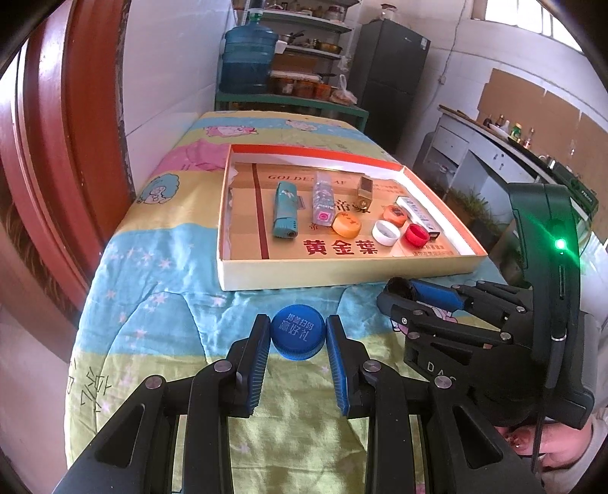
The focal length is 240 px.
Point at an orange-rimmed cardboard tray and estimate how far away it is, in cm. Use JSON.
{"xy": [338, 259], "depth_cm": 16.3}
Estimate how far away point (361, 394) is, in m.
0.068
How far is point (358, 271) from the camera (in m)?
0.179
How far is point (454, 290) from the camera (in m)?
0.153
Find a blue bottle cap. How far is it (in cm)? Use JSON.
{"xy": [296, 328], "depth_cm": 11.6}
